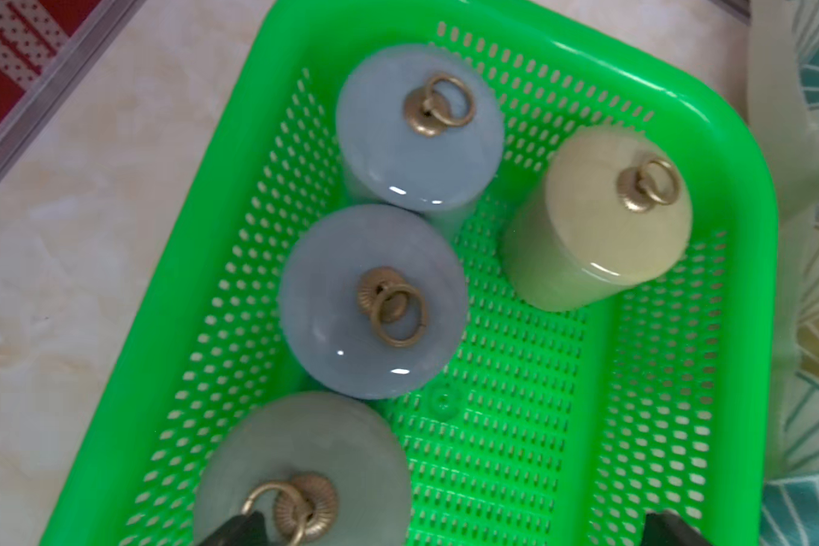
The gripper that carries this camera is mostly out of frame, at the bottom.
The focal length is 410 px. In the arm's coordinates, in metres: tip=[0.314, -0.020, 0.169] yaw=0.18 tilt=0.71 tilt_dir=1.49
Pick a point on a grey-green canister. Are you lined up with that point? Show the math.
Grey-green canister: pixel (305, 513)
Where the gripper would land if it went straight down: (410, 480)
Error right in the picture ≈ -0.038 m
Error up in the picture ≈ -0.006 m
Picture right, in the arm's axes = (cos(yaw), sin(yaw)) = (cos(0.18), sin(0.18)) = (0.984, 0.179)
Picture up, in the arm's axes = (-sin(yaw), cos(yaw)) = (-0.179, 0.984)
Move = error right * picture right + error up * picture up = -0.038 * (0.984, 0.179) + (-0.006) * (-0.179, 0.984) = (-0.036, -0.013) m
Goal = tip + move = (0.314, -0.020) + (-0.036, -0.013) = (0.278, -0.033) m
Distance to move = sqrt((-0.036)^2 + (-0.013)^2) = 0.038 m
Lined up (within 0.02 m)? 0.038 >= 0.02, so no
